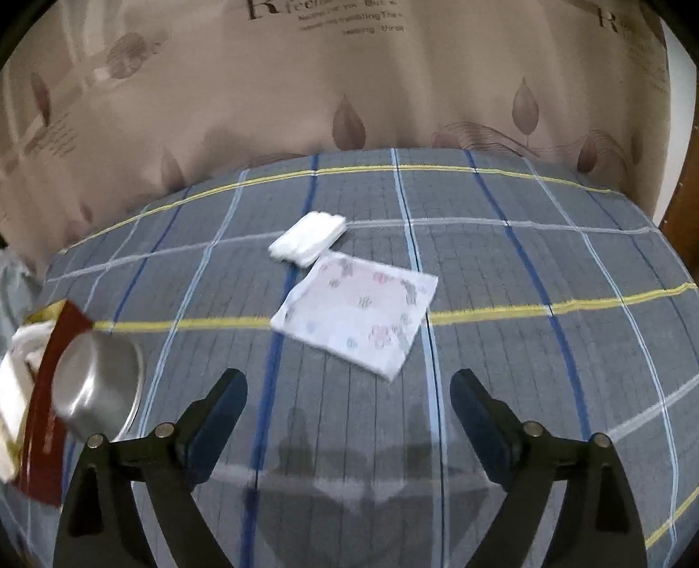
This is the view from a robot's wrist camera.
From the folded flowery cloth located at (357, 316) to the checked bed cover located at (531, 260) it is 6.7 inches.
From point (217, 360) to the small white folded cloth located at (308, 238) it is 4.9 inches.
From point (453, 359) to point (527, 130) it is 15.1 inches.
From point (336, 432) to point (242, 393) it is 2.8 inches.
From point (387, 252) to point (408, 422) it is 5.6 inches.
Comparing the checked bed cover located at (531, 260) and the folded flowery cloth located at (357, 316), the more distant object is the checked bed cover.
